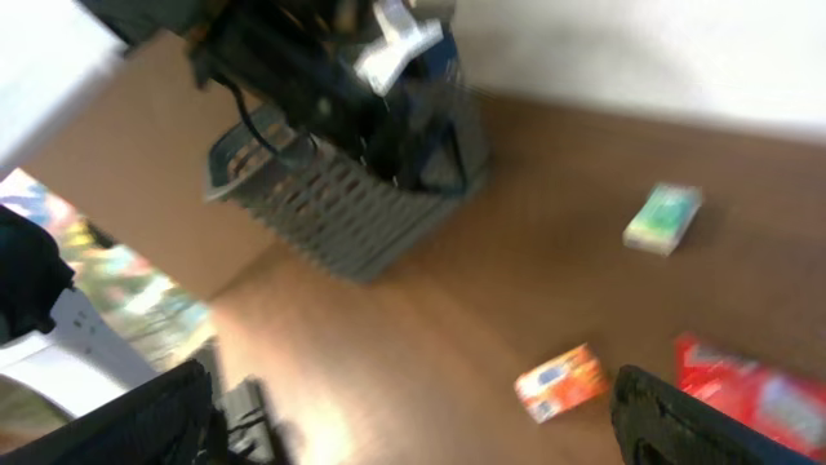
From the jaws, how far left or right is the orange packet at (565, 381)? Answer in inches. It comes to 5.7 inches right.
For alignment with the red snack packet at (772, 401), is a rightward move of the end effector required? yes
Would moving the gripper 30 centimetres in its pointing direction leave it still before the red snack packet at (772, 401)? no
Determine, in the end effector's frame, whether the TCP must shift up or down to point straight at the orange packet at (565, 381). It's down in the gripper's frame.
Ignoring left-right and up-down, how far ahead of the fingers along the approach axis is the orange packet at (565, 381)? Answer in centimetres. It's 22.6 centimetres.
